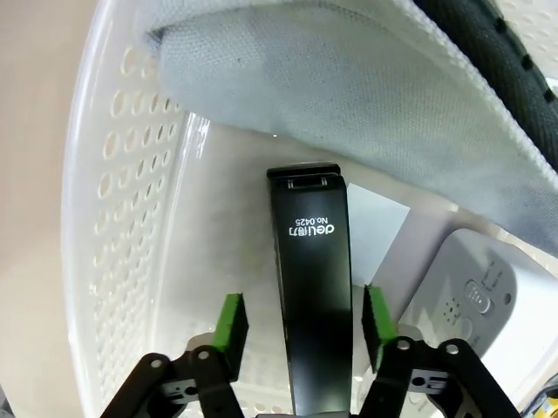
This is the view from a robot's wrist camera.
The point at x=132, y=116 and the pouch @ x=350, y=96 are 63 millimetres apart.
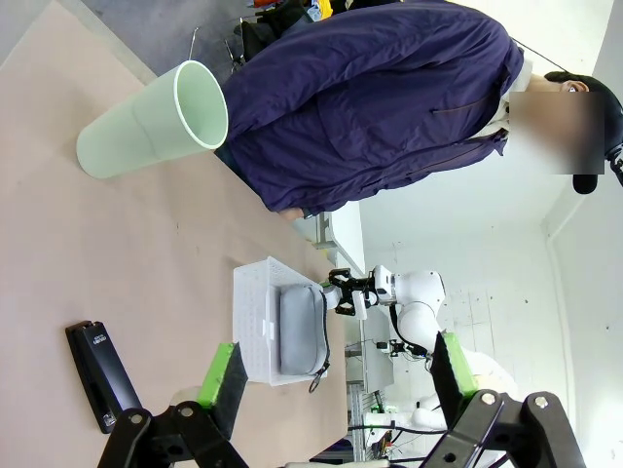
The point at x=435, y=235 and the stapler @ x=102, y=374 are 3708 millimetres apart.
